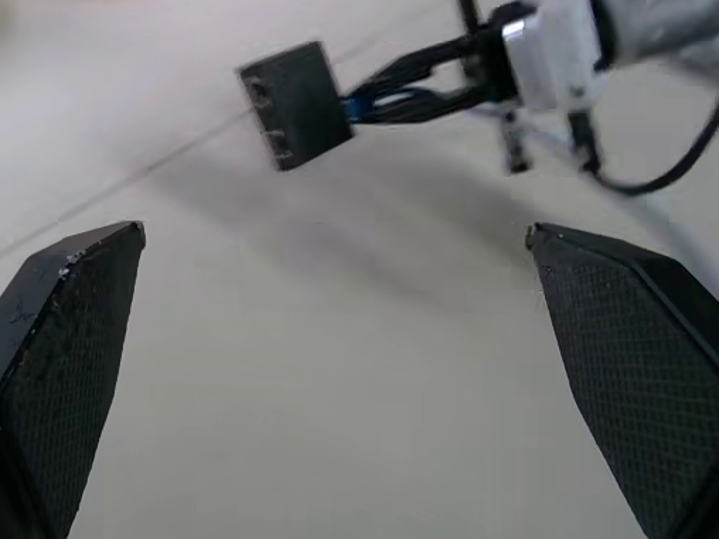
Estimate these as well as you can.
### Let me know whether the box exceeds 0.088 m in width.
No

